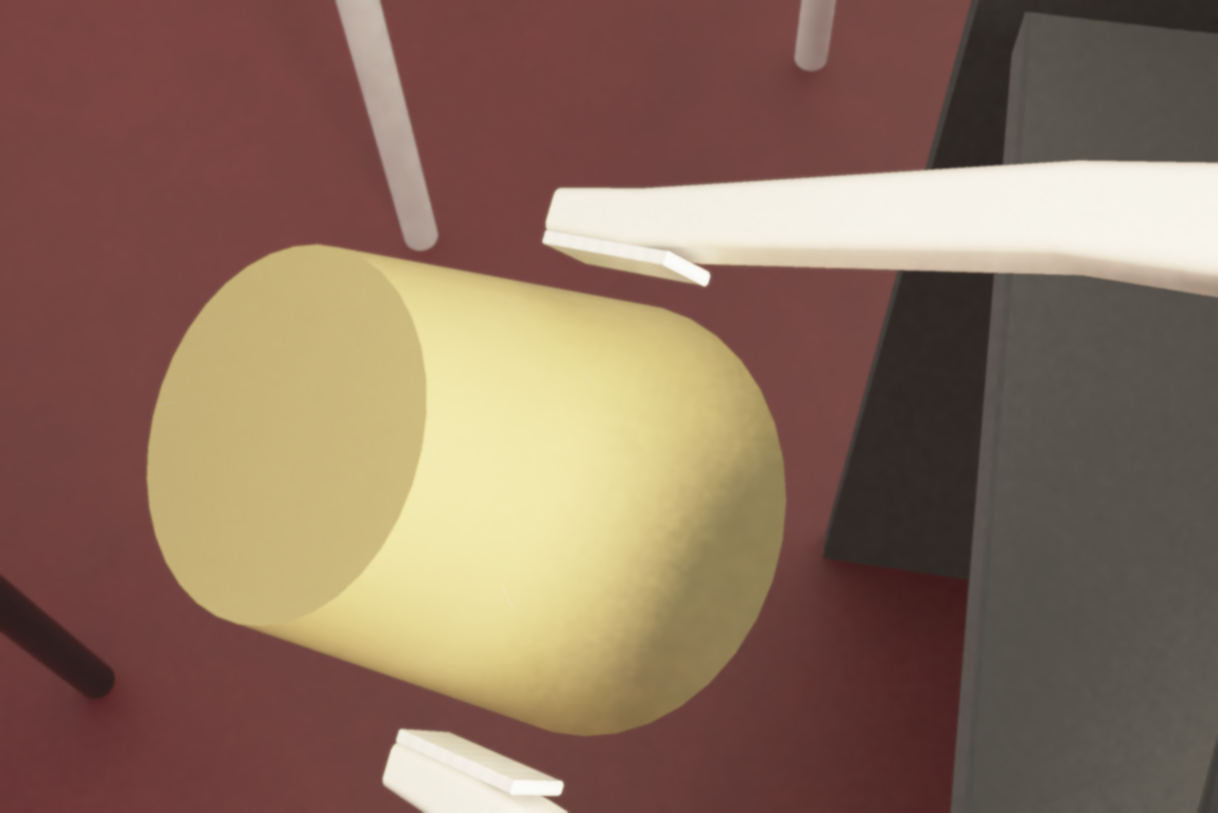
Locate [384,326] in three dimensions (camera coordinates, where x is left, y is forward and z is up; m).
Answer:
(0.030, 0.219, 0.011)

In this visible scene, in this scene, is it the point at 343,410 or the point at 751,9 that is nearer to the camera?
the point at 343,410

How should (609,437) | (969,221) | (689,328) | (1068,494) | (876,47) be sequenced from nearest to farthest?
(969,221) < (609,437) < (689,328) < (1068,494) < (876,47)

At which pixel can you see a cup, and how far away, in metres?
[470,484], 0.218 metres

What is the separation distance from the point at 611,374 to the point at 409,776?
0.219 feet

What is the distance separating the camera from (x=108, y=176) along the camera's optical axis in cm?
141.5

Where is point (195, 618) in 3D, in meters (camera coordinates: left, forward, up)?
(0.316, 1.251, -0.162)

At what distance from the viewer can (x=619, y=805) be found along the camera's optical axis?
46.61 inches

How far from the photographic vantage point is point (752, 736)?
1202 mm

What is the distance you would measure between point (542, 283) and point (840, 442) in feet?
0.918

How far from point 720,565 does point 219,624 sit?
1050 millimetres

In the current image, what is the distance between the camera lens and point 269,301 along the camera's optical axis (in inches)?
9.19

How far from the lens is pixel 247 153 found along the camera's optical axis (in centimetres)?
142.0

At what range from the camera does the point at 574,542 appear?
0.765 ft

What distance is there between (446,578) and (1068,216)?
9.3 centimetres

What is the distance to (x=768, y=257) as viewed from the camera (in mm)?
233

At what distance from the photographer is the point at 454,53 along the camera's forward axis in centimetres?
145.6

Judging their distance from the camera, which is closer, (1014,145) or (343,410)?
(343,410)
